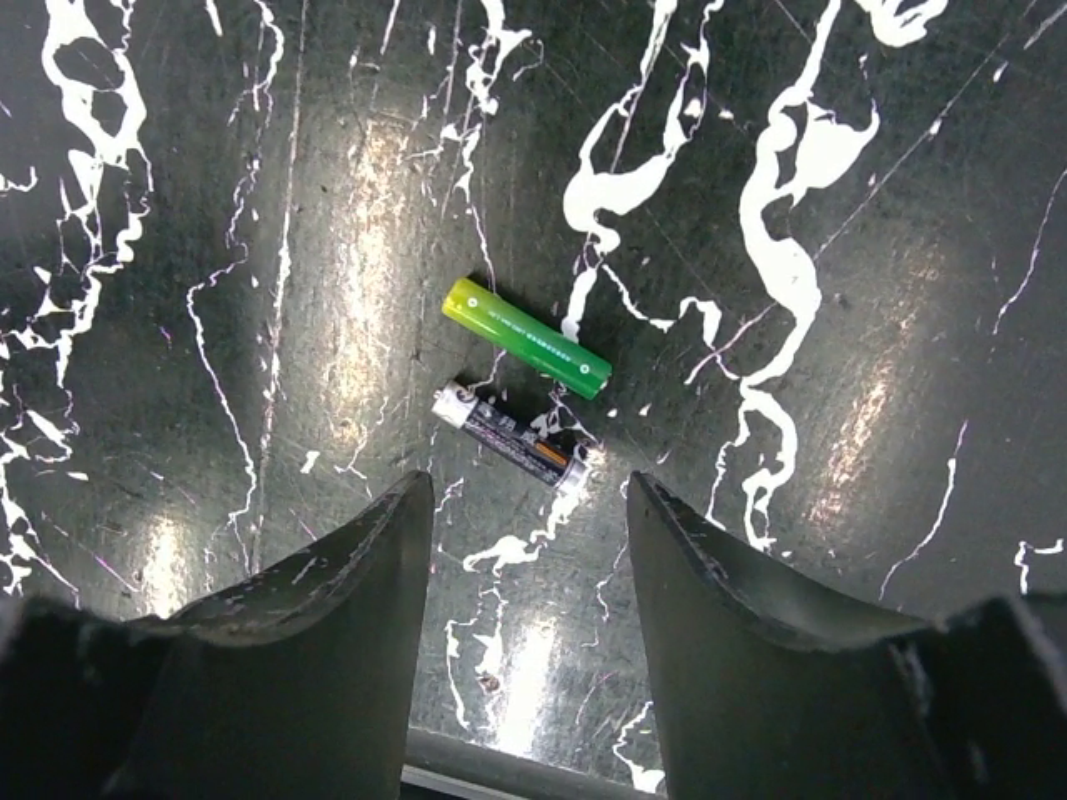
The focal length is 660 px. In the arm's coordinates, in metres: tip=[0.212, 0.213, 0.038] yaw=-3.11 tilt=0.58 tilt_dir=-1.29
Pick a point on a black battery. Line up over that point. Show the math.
Black battery: at (515, 437)
Where the gripper would land: (545, 460)
Error right in the picture ≈ -0.008 m
Error up in the picture ≈ 0.006 m
Picture right, in the arm's axes = (cos(yaw), sin(yaw)) = (cos(-3.11), sin(-3.11)) = (-1.000, -0.032)
Picture up, in the arm's axes = (-sin(yaw), cos(yaw)) = (0.032, -1.000)
Move = error right × picture right + error up × picture up = -0.008 × (-1.000, -0.032) + 0.006 × (0.032, -1.000) = (0.008, -0.006) m
Goal = tip + move = (0.212, 0.213) + (0.008, -0.006) = (0.220, 0.207) m
Distance to move = √(0.008² + (-0.006)²) = 0.010 m
Lined up before moving (within 0.02 m)? 0.010 < 0.02, so yes
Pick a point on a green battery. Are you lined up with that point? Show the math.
Green battery: at (527, 339)
Where the gripper would land: (545, 460)
Error right in the picture ≈ -0.004 m
Error up in the picture ≈ 0.032 m
Picture right, in the arm's axes = (cos(yaw), sin(yaw)) = (cos(-3.11), sin(-3.11)) = (-1.000, -0.032)
Picture up, in the arm's axes = (-sin(yaw), cos(yaw)) = (0.032, -1.000)
Move = error right × picture right + error up × picture up = -0.004 × (-1.000, -0.032) + 0.032 × (0.032, -1.000) = (0.005, -0.032) m
Goal = tip + move = (0.212, 0.213) + (0.005, -0.032) = (0.217, 0.181) m
Distance to move = √(0.005² + (-0.032)²) = 0.032 m
Lined up (within 0.02 m)? 0.032 ≥ 0.02, so no
